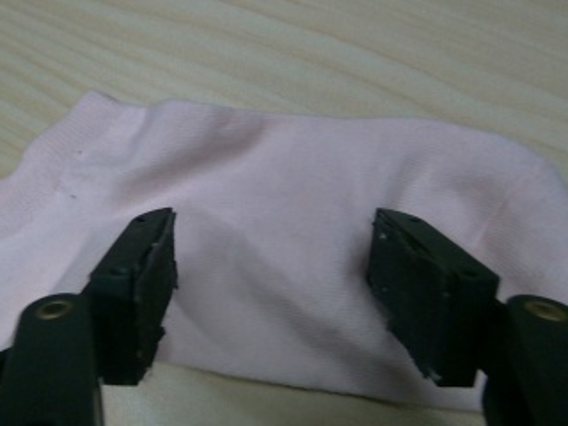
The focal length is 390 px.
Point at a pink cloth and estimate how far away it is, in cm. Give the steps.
Pixel: (274, 181)
Opposite edges: (262, 381), (294, 115)
Span in pixels = √((294 − 262)² + (381 − 115)²) = 268 px
Actual span ≈ 8.3 cm
Depth = focal length × actual span ÷ span in pixels = 390 × 8.3 ÷ 268 = 12.1 cm
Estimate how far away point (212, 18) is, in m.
0.15
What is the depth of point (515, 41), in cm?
12.8
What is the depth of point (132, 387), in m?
0.11
